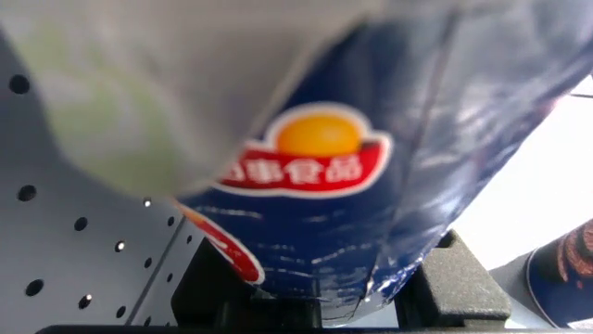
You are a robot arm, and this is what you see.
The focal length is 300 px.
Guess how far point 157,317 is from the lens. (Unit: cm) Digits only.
18.3
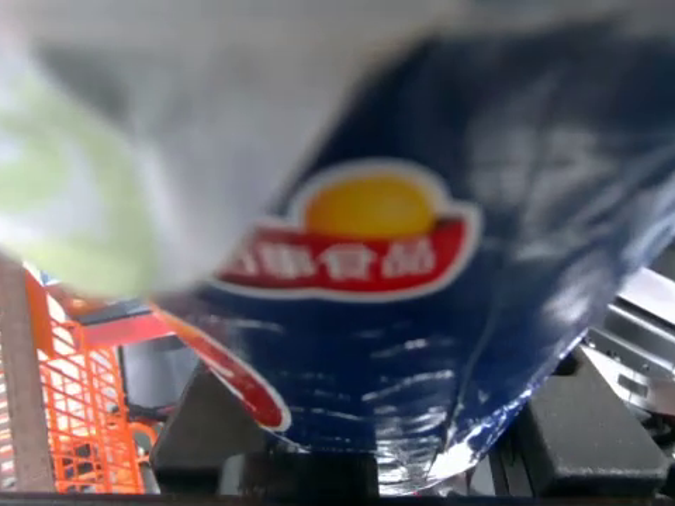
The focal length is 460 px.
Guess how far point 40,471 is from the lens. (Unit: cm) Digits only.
25.0
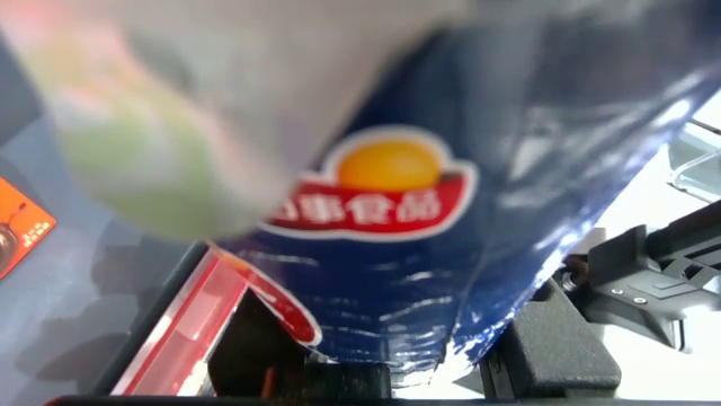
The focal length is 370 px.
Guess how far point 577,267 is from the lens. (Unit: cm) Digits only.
29.8
